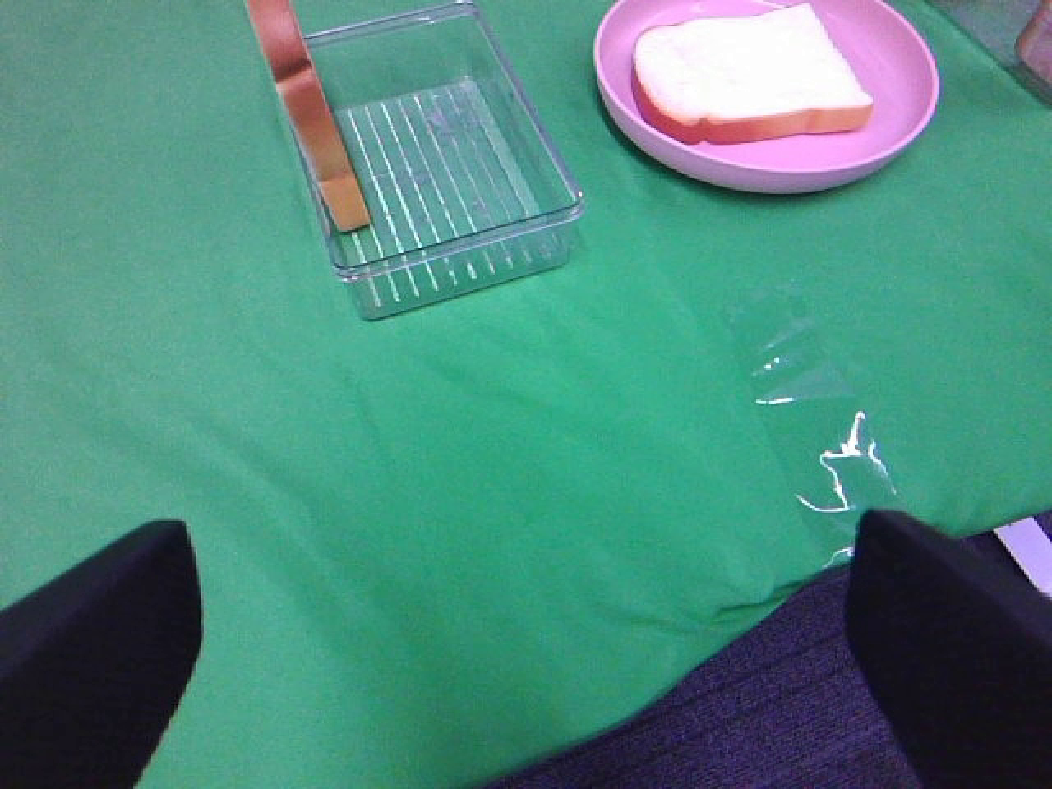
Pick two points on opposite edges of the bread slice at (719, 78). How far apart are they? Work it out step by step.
Physical size ≈ 13.4 cm
Edge pixels: (633, 88), (849, 64)
Size in pixels = √((849 − 633)² + (88 − 64)²) = 217 px
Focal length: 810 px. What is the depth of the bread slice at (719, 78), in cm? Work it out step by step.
Depth = focal length × physical size / size in pixels = 810 × 13.4 / 217 = 50.0 cm
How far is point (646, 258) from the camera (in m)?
0.46
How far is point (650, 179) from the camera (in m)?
0.49
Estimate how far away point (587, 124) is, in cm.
52.1
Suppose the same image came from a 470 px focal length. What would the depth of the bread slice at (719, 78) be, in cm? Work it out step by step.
Depth = focal length × physical size / size in pixels = 470 × 13.4 / 217 = 29.0 cm
